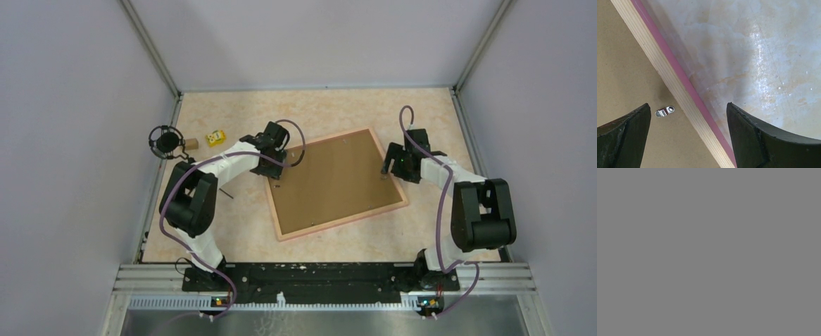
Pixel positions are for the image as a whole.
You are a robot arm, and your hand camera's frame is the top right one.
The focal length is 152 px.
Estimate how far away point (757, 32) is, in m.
0.13
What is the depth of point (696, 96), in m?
0.16
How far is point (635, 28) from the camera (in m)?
0.14
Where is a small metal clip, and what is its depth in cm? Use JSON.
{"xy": [664, 112], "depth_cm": 17.4}
